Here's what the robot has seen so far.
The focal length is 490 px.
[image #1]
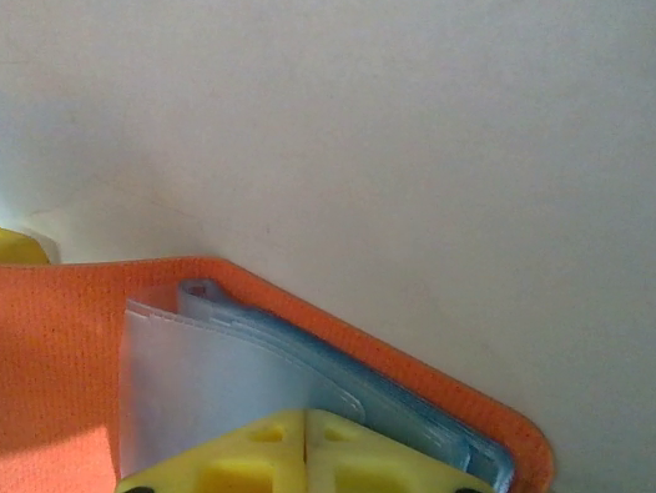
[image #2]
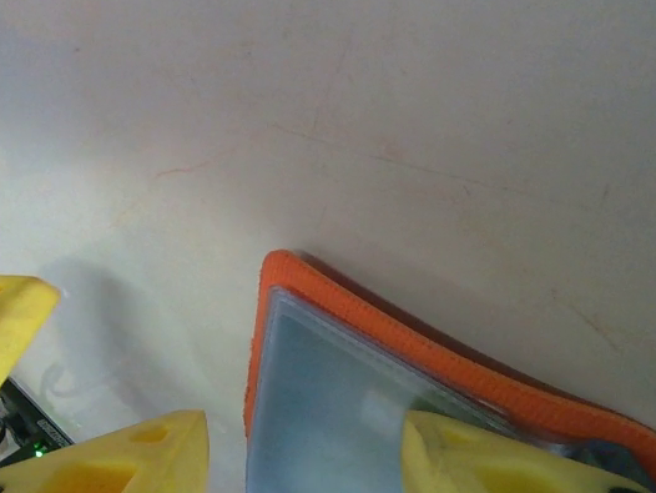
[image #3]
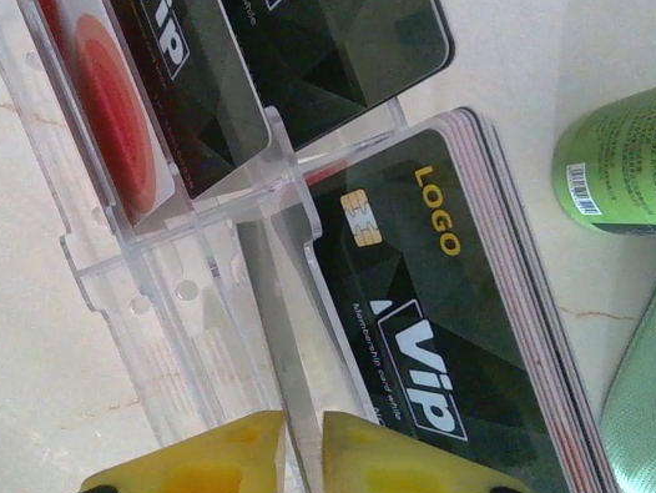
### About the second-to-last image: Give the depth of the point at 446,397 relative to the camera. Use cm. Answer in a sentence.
The z-distance from the camera to the point at 446,397 is 9 cm.

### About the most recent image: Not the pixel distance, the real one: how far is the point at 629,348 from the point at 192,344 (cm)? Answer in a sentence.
The vector from the point at 629,348 to the point at 192,344 has a length of 17 cm.

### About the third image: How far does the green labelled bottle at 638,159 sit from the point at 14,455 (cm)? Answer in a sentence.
A string stretched from the point at 14,455 to the green labelled bottle at 638,159 would measure 24 cm.

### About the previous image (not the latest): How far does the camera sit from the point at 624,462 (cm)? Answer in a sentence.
The point at 624,462 appears at a camera distance of 8 cm.

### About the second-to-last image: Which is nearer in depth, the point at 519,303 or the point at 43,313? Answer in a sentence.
Measured from the camera, the closer of the point at 519,303 and the point at 43,313 is the point at 519,303.

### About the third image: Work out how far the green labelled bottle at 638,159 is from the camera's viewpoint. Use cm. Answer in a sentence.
In camera coordinates, the green labelled bottle at 638,159 has a depth of 15 cm.

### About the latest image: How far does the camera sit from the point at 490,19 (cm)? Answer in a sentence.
The distance from the camera to the point at 490,19 comes out to 19 cm.

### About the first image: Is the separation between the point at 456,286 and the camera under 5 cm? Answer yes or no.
No.

